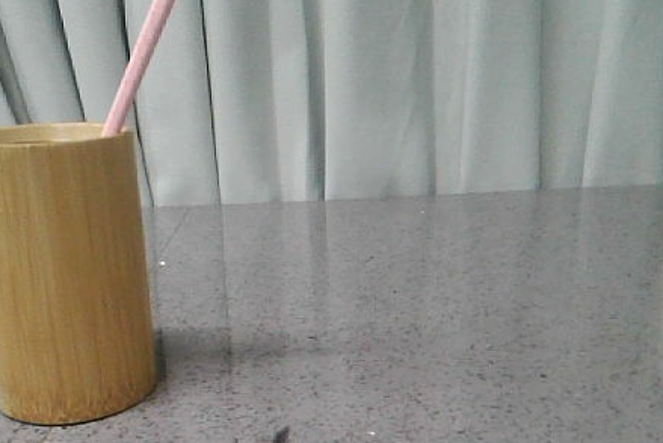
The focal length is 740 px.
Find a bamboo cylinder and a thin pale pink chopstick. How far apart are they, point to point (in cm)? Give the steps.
Bamboo cylinder: pixel (59, 269), depth ≈ 32.5 cm
Thin pale pink chopstick: pixel (144, 56), depth ≈ 32.0 cm
Gap across the image ≈ 9.8 cm
Depth gap = 32.5 − 32.0 = 0.5 cm
Total distance = √(gap across the image² + depth gap²) = √(9.8² + 0.5²) = 9.8 cm
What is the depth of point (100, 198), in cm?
32.5
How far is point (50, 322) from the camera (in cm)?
33.3
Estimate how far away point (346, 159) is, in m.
0.750
